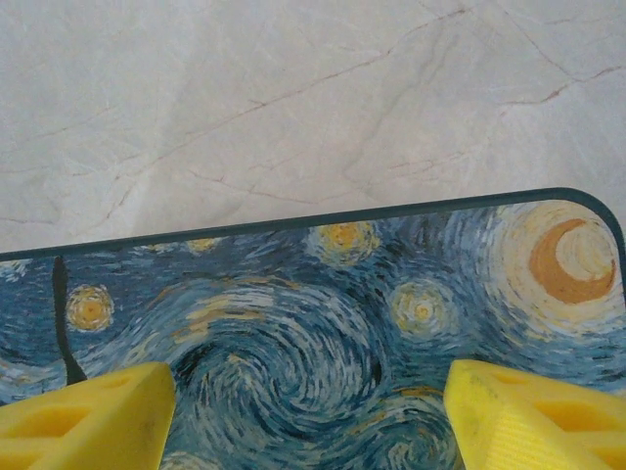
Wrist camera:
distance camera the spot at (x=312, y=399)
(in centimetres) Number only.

9.4

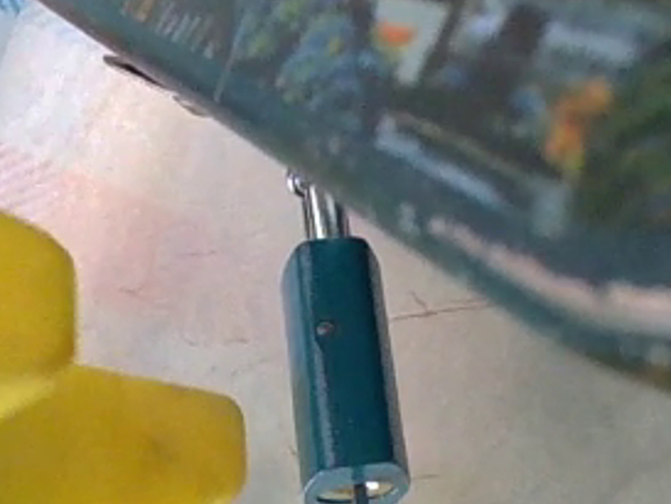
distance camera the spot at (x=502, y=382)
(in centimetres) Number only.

13.9

